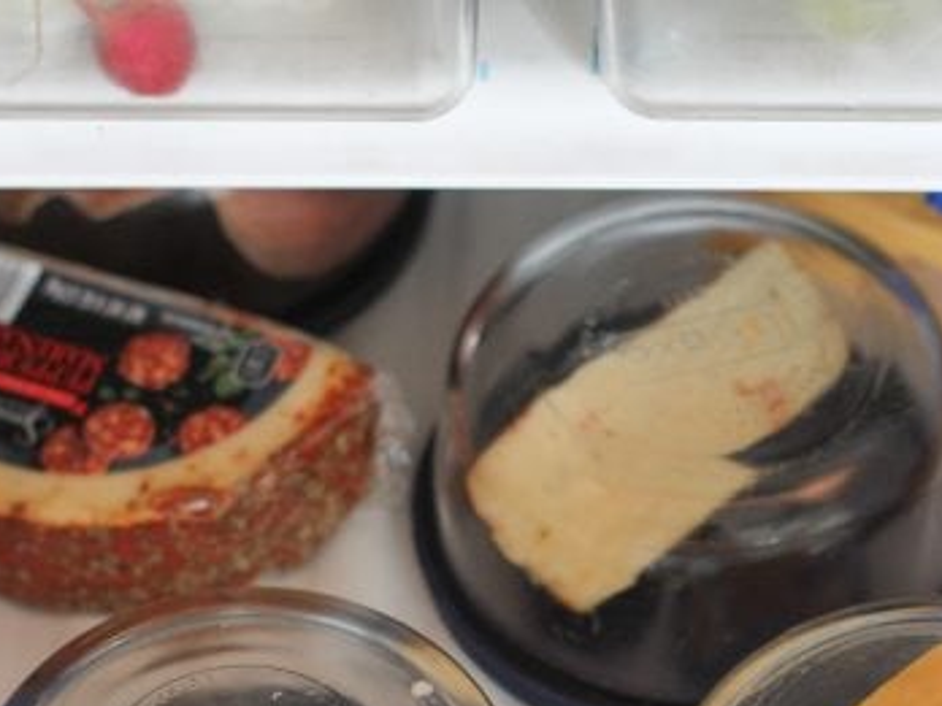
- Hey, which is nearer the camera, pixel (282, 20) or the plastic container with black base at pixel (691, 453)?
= pixel (282, 20)
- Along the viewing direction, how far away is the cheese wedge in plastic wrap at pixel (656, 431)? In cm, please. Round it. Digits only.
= 77
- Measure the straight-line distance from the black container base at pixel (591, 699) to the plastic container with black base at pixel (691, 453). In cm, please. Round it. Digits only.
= 6
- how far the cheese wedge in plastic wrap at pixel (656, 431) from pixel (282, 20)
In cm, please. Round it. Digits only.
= 17
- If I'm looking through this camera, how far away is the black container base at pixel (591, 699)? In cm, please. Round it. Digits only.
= 75
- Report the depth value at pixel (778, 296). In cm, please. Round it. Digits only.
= 80
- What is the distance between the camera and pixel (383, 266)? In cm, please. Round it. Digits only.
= 83
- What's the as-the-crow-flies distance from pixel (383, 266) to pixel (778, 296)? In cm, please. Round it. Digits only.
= 10
